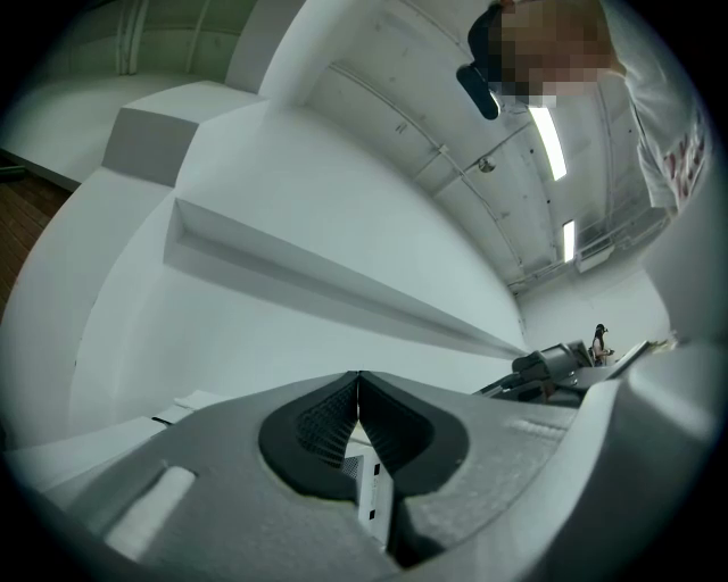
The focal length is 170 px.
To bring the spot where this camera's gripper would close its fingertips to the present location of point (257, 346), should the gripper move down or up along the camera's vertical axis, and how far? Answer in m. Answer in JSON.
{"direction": "down", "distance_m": 0.126}

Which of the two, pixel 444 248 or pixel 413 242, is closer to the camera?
pixel 413 242

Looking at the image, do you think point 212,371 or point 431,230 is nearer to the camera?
point 212,371

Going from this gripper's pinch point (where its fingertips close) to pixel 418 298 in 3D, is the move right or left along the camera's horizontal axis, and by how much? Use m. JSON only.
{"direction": "right", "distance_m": 0.267}

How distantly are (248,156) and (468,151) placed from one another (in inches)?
85.96

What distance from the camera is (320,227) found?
598mm

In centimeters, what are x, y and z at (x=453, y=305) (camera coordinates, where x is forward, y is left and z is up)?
(100.0, -58.9, -10.8)

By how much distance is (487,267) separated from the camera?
2.283m

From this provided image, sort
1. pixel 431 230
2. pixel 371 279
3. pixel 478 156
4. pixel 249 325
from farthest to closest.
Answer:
pixel 478 156 > pixel 431 230 > pixel 371 279 > pixel 249 325

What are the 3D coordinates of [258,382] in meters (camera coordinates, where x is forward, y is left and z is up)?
(0.426, 0.300, -0.280)

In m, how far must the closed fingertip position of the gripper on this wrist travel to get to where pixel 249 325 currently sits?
0.513

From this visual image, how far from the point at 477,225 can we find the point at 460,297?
1768 millimetres

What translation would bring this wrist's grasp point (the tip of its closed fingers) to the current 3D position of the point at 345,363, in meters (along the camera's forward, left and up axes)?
(0.506, 0.064, -0.232)

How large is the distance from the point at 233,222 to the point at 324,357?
0.534 meters

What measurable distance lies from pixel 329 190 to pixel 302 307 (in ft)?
1.784

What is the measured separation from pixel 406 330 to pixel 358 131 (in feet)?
6.003

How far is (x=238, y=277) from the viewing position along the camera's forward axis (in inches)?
19.99

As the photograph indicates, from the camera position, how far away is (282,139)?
0.693 metres

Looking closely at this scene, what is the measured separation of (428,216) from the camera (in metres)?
1.408

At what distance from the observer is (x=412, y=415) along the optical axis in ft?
0.202

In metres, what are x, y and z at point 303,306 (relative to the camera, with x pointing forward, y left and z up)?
(0.612, 0.210, -0.067)

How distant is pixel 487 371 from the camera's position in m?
1.366

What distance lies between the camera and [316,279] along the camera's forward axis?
68.6 centimetres

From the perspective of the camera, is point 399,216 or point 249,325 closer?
point 249,325

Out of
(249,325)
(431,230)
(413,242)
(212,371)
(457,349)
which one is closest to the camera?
(212,371)

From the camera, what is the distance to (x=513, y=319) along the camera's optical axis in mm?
2415

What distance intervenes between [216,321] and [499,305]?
282.9 centimetres
